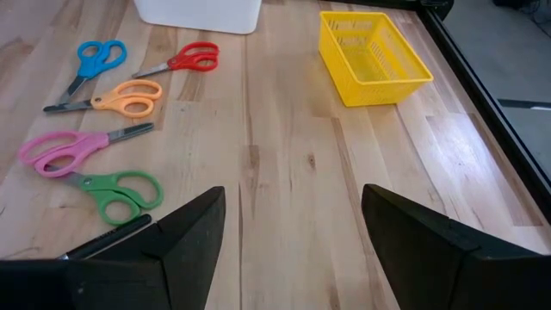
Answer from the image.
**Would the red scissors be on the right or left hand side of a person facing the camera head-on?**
Right.

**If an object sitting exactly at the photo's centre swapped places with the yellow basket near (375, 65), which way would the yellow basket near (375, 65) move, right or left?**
Left.

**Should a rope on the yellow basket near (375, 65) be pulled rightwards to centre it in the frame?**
No.

